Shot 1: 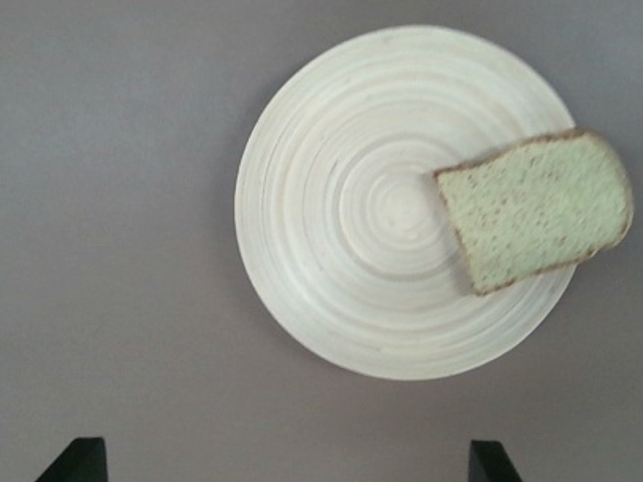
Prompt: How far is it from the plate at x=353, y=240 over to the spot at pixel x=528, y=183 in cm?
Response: 15.8

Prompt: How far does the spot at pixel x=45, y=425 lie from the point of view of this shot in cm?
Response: 60.5

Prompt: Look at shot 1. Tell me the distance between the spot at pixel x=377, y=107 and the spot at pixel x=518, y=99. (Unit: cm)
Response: 11.8

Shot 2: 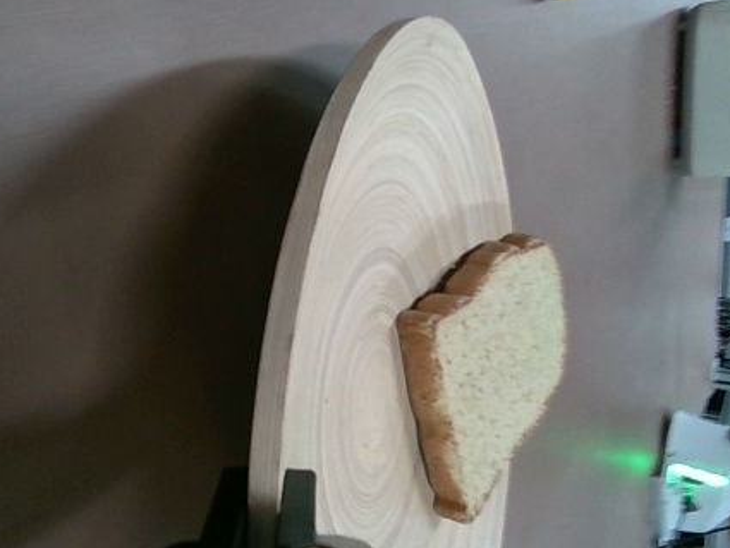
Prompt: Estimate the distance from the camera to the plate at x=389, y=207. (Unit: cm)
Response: 25.5

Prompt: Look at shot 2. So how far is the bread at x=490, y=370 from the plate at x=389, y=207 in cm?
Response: 10.6

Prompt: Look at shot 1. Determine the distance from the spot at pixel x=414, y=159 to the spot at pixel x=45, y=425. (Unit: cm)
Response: 44.2

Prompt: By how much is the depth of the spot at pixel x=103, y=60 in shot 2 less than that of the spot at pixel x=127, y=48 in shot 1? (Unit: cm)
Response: 35.3

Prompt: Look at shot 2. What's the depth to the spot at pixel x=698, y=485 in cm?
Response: 108.6

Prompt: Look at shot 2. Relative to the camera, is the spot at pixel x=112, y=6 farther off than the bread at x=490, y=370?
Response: Nope.

